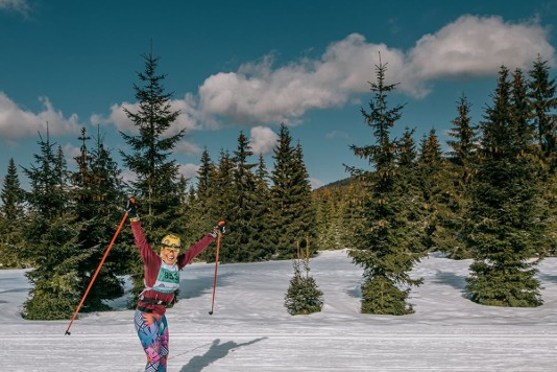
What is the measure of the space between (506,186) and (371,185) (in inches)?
227

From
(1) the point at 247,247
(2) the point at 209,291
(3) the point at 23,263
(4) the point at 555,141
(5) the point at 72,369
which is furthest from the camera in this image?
(1) the point at 247,247

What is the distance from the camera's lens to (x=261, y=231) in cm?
4357

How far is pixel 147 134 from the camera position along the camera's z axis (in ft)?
54.9

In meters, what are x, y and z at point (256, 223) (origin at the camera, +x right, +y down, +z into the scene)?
(-2.42, 3.88, 43.18)

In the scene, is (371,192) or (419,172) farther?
(419,172)

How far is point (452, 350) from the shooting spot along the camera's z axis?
362 inches

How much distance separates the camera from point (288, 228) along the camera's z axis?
4402 cm

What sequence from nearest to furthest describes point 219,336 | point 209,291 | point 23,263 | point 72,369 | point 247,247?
point 72,369, point 219,336, point 23,263, point 209,291, point 247,247

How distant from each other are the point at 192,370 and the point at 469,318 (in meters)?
9.90

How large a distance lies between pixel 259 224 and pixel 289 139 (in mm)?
10235

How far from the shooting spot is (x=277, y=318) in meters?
13.6

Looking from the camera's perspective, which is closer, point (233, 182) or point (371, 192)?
point (371, 192)

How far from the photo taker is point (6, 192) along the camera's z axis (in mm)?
53821

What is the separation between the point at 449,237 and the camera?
30.5 metres

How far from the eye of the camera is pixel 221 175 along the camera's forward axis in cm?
5038

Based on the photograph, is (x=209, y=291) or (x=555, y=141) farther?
(x=555, y=141)

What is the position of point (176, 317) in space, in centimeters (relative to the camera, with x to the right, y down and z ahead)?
(-337, 433, 1330)

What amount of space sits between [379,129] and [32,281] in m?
13.1

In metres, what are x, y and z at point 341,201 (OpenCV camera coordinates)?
(9.30, 2.49, 65.65)

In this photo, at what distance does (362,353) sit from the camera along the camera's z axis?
897 centimetres

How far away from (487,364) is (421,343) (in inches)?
72.7

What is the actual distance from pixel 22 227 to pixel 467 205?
16.9m
